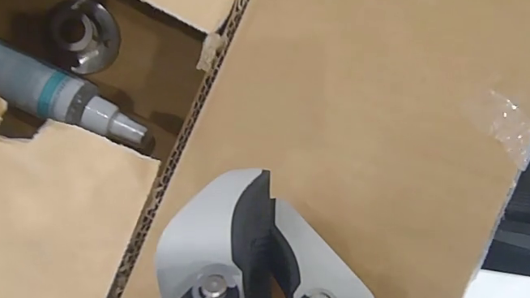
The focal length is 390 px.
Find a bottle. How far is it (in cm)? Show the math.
Position in the image: (32, 84)
Edges: (41, 117), (62, 72)
Size in pixels = sqrt((62 - 41)**2 + (117 - 72)**2) = 50 px
Real size ~ 3.4 cm
Depth = focal length * real size / size in pixels = 390 * 3.4 / 50 = 26.5 cm
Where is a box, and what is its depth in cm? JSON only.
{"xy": [348, 2], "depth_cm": 15.0}
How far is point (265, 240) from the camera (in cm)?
11.0
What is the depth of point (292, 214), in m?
0.12
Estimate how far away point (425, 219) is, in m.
0.13
